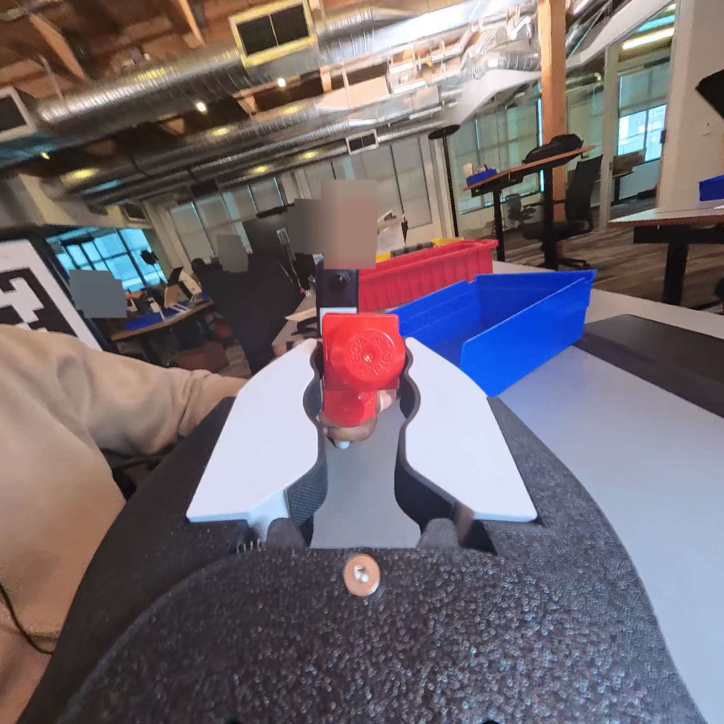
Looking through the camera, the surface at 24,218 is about 402.1 cm away.
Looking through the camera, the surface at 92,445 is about 36.6 cm away.
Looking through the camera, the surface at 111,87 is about 275.6 cm away.
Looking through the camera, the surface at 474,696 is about 3.8 cm away.
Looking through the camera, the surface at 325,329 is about 11.4 cm away.
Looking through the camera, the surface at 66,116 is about 282.3 cm away.
